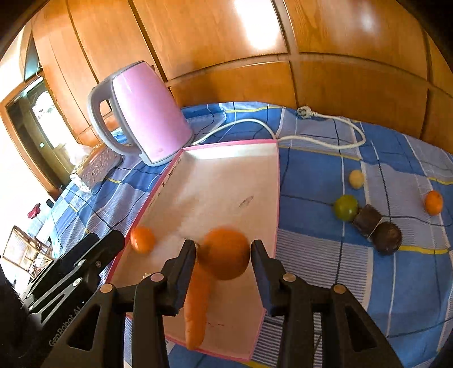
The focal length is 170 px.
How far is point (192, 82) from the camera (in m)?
0.425
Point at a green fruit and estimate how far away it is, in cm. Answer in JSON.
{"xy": [346, 205], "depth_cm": 16.4}
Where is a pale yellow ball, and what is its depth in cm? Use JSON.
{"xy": [356, 177], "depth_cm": 19.3}
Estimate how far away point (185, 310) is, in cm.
13.2
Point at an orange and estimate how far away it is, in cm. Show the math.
Position in the image: (224, 250)
Endpoints: (203, 238), (246, 268)
Size in pixels = √((246 - 203)² + (268 - 238)²) = 52 px
True size ≈ 3.4 cm
Distance = focal length · true size / size in pixels = 170 · 3.4 / 52 = 11.1 cm
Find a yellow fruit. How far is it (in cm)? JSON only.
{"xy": [142, 237], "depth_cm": 21.1}
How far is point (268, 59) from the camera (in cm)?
30.4
